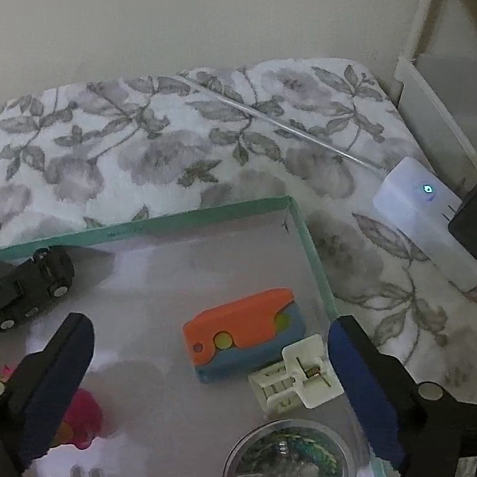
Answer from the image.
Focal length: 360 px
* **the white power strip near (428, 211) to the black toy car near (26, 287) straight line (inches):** 11
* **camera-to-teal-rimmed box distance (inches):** 9
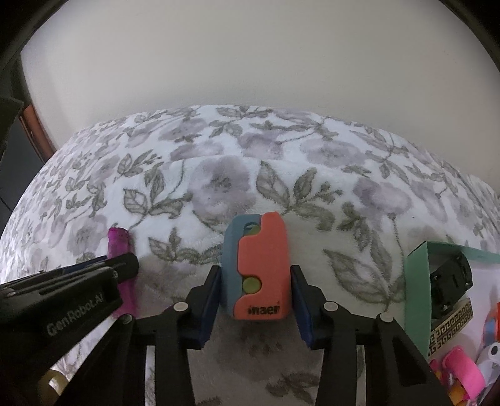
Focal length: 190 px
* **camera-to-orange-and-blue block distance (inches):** 4
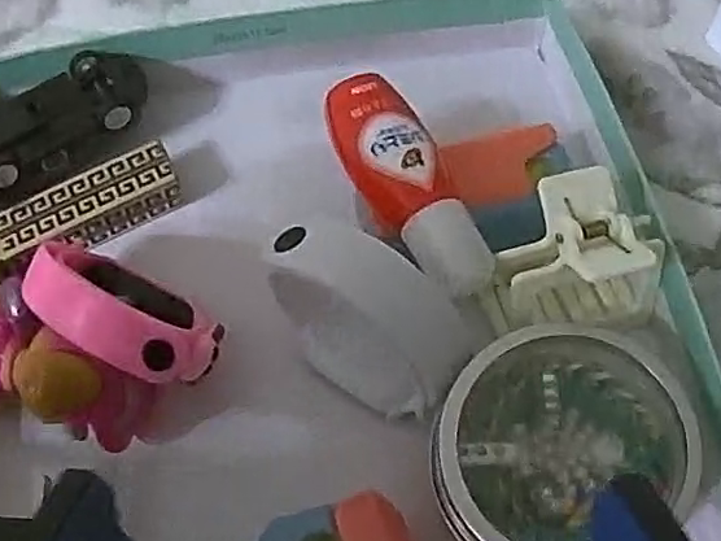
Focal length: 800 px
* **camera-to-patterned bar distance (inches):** 10
